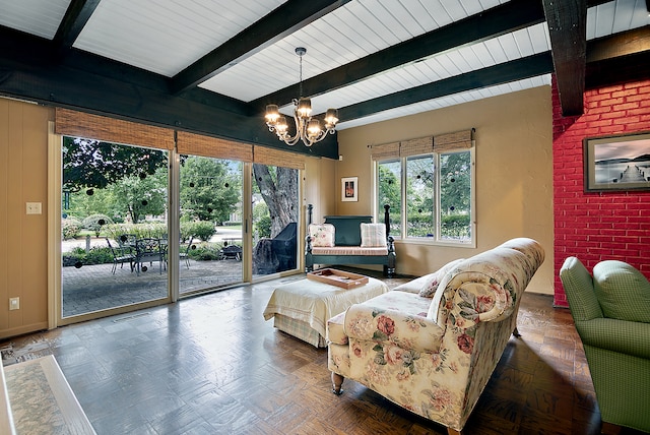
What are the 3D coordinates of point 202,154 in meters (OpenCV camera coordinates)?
(-1.70, -0.87, 4.25)

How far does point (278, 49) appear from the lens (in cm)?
310

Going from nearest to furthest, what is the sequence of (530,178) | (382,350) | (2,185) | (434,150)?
(382,350), (2,185), (530,178), (434,150)

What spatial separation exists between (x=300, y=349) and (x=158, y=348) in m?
1.24

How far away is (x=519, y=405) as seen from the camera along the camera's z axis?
189cm

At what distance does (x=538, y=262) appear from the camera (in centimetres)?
223

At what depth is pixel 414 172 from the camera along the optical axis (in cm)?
541

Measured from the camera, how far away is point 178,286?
13.4ft

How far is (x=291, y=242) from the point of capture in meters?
5.78

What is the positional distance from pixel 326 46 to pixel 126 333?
3.47m

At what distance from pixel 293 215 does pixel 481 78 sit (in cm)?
366

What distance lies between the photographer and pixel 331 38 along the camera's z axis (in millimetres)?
2908

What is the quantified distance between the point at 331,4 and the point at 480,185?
3.59m

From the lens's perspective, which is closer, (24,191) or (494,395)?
(494,395)

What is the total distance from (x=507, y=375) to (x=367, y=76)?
3011 millimetres

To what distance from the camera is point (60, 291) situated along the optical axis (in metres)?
3.21

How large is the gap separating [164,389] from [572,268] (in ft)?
8.71

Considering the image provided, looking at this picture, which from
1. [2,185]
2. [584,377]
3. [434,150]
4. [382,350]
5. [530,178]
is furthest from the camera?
[434,150]

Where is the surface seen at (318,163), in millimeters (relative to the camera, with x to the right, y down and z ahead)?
(-133, -1091, 6121)

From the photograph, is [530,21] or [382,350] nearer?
[382,350]

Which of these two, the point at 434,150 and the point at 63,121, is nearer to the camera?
the point at 63,121

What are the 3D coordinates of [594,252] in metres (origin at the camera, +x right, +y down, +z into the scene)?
(3.07, 0.40, 3.47)

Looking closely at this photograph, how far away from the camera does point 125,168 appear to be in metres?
3.69
